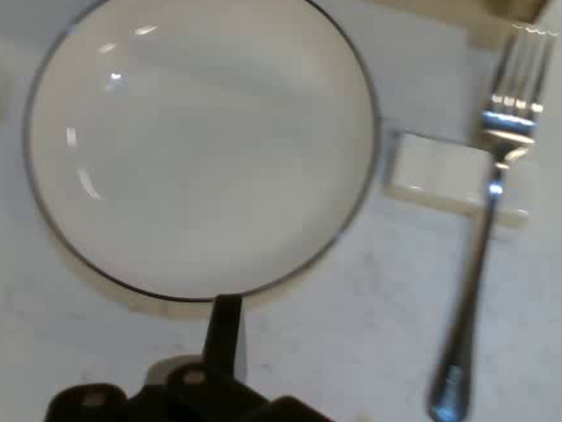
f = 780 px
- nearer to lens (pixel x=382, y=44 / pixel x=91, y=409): pixel x=91, y=409
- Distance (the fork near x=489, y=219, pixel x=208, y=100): 0.165 m
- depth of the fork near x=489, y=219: 0.409 m
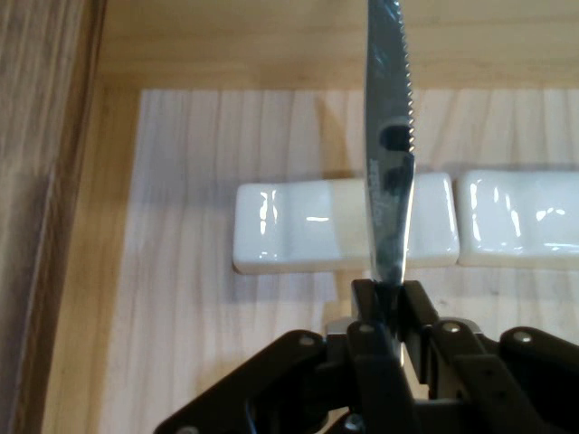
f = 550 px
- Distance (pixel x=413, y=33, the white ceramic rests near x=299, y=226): 0.100 m
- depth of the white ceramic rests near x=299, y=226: 0.260 m
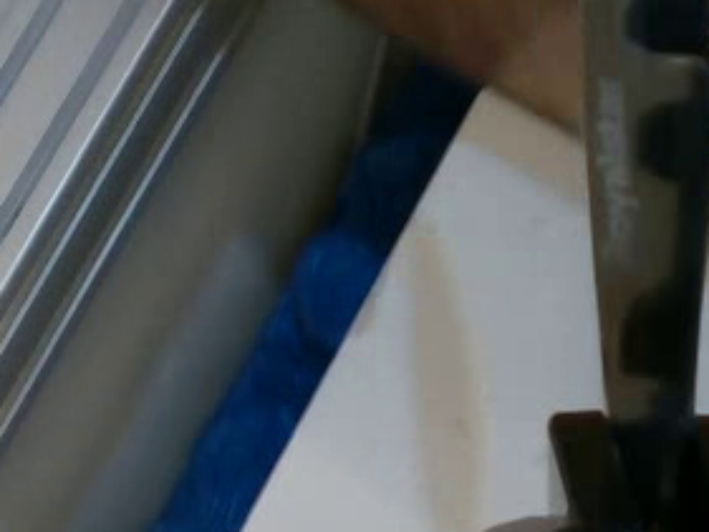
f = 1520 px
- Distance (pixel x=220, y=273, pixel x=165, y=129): 0.136 m
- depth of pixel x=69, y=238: 0.549 m
